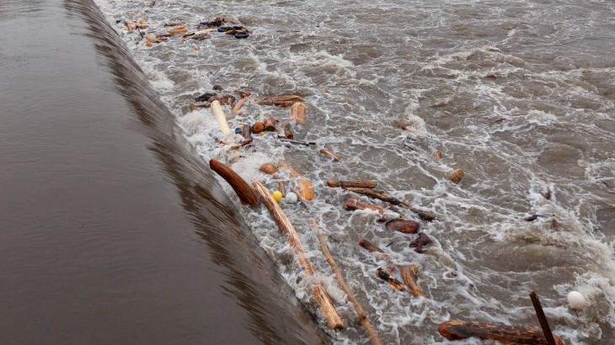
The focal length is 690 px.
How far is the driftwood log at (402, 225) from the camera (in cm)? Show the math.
Opposite edges: (385, 223), (419, 228)
Actual span: about 33.7 cm
Span in pixels = sqrt((419 - 385)^2 + (228 - 223)^2) = 34 px
Distance = focal length * actual span / span in pixels = 690 * 33.7 / 34 = 683.9 cm
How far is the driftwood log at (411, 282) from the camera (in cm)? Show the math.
Opposite edges: (407, 264), (414, 295)
Actual span: about 26.8 cm
Span in pixels = sqrt((414 - 407)^2 + (295 - 264)^2) = 32 px
Distance = focal length * actual span / span in pixels = 690 * 26.8 / 32 = 577.9 cm
